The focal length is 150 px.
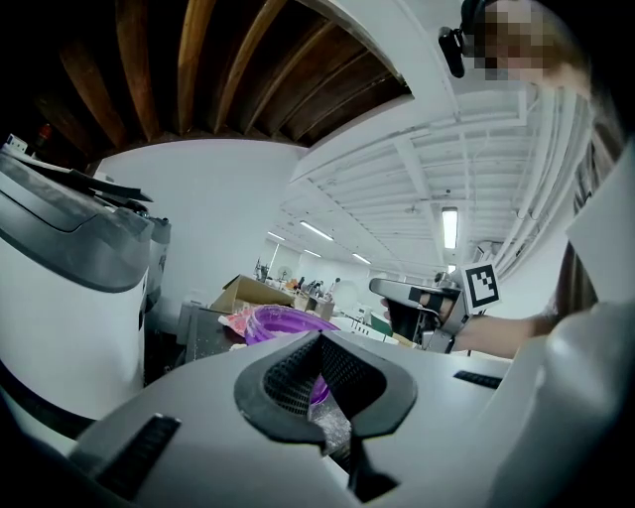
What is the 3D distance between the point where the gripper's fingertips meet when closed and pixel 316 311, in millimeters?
4908

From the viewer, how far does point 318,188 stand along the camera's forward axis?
2647mm

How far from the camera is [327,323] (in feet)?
0.963

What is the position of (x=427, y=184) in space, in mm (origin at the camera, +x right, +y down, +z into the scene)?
(1371, -898, 1539)

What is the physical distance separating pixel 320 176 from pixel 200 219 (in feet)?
6.179

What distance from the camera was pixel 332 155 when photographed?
4.873 feet

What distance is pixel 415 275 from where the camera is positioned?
4949 mm

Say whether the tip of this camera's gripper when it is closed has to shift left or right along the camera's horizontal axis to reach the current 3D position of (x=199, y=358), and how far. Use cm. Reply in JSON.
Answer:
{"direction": "left", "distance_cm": 25.5}

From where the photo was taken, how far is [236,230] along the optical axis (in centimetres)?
133.0

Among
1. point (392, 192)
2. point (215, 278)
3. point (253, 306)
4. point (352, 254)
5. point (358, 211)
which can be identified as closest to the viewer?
point (253, 306)

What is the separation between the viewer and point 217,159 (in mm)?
1051

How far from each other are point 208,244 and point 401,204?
8.786 feet

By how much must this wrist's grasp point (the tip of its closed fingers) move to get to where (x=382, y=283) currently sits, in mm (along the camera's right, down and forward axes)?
(91, -10, 108)

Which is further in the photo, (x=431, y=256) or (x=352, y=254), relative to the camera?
(x=352, y=254)

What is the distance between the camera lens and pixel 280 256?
547.7 centimetres

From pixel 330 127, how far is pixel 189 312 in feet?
6.691

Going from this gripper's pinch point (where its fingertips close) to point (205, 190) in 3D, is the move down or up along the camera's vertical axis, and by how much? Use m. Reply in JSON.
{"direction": "up", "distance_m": 0.616}

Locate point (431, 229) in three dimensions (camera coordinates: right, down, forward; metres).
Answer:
(1.913, -0.433, 2.173)

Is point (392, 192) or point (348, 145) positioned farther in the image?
point (392, 192)

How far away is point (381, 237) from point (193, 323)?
405.2 centimetres

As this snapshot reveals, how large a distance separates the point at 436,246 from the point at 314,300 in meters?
3.788

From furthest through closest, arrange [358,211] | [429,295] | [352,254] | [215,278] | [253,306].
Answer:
1. [352,254]
2. [358,211]
3. [215,278]
4. [253,306]
5. [429,295]

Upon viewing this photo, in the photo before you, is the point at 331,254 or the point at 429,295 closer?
the point at 429,295

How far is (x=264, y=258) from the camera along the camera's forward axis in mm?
5342

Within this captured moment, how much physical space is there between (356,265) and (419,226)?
3.012 m

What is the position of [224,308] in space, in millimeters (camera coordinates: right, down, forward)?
(-579, 329, 813)

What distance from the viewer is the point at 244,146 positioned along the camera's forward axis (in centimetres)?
117.2
